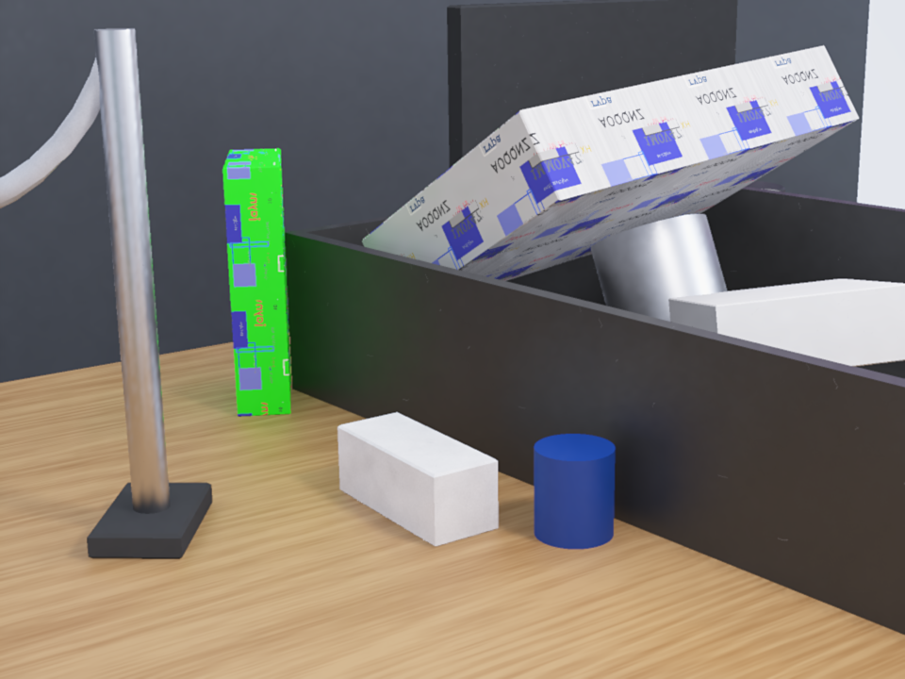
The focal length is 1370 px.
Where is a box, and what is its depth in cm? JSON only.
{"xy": [257, 281], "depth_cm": 95.0}
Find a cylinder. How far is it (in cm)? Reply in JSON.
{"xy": [573, 490], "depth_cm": 73.7}
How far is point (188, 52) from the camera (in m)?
3.878
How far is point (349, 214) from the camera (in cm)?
434.6
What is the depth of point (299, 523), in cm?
78.6
